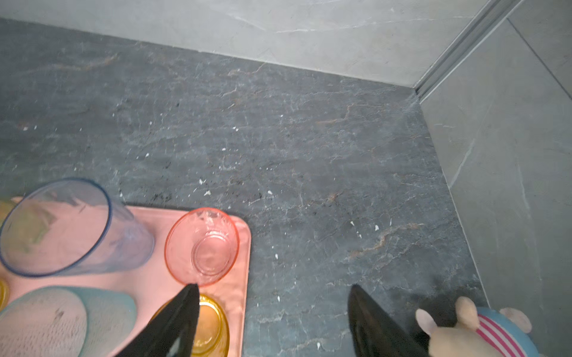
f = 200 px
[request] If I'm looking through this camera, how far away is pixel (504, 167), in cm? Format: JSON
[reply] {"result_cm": 38.8}
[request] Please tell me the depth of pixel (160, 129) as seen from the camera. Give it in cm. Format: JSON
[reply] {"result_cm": 39.4}
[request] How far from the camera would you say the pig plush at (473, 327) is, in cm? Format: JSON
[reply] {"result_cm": 27.5}
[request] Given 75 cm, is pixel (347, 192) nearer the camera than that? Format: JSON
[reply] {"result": true}
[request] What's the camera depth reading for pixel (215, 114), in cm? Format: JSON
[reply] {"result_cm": 42.8}
